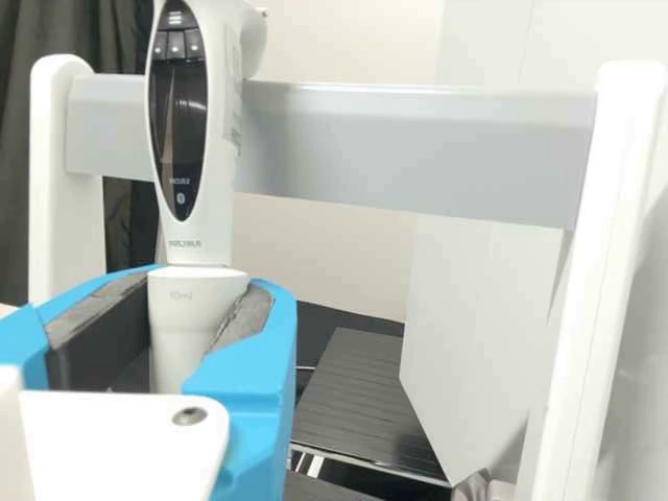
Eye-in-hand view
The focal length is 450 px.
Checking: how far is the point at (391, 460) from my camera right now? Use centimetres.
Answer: around 48.9 centimeters
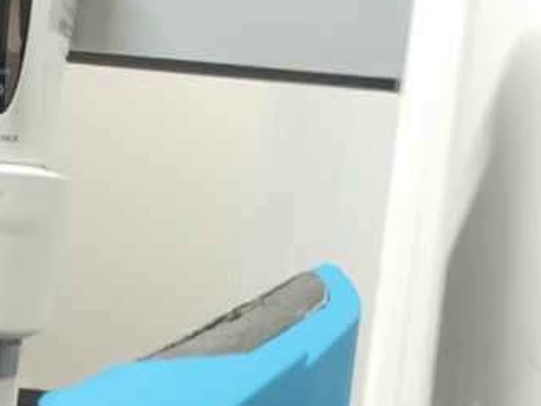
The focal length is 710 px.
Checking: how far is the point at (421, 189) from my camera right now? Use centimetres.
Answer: around 23.5 centimeters
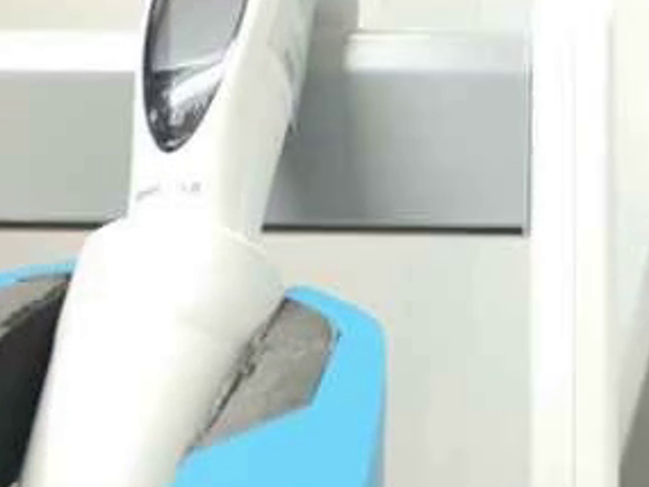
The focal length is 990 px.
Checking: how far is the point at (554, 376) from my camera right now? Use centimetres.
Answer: around 21.9 centimeters
